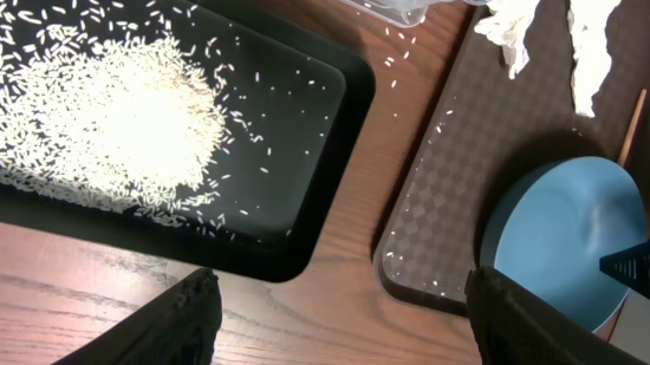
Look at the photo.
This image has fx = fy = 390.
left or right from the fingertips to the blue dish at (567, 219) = right
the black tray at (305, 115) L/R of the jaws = left
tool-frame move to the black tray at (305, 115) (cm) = left 2.9, down 4.0 and forward 23.0
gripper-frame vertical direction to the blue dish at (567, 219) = down
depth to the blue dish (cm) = 43.2
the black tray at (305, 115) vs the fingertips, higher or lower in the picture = higher
